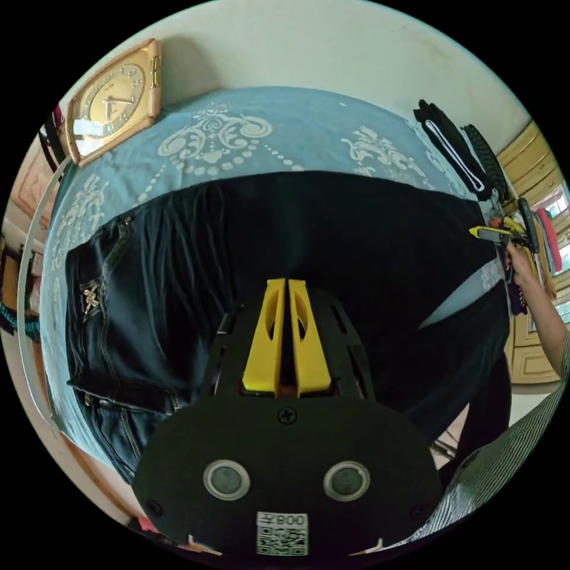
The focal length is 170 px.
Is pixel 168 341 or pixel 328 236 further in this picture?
pixel 328 236

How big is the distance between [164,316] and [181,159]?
13.12 inches

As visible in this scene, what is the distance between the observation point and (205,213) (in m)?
0.226

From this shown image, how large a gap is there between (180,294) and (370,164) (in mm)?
476

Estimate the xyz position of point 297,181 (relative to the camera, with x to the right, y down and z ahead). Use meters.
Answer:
(0.016, -0.183, 0.251)

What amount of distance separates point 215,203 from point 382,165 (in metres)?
0.408

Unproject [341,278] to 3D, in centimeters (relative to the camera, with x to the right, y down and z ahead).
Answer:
(7.5, -1.6, 23.1)

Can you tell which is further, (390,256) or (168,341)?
(390,256)

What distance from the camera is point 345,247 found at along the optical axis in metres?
0.241

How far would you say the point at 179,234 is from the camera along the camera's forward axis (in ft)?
0.704

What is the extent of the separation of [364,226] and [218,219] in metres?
0.236

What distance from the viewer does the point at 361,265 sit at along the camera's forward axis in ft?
0.783

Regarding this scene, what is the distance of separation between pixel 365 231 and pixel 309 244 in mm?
104

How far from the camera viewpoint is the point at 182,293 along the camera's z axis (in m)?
0.202

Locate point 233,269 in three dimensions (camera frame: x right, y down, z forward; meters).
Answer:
(-0.074, -0.027, 0.218)

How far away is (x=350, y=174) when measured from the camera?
0.270 m

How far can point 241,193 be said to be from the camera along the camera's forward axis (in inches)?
9.35

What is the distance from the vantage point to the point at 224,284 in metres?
0.212

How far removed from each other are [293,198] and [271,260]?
11.4cm

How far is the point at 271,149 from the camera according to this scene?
0.912 ft
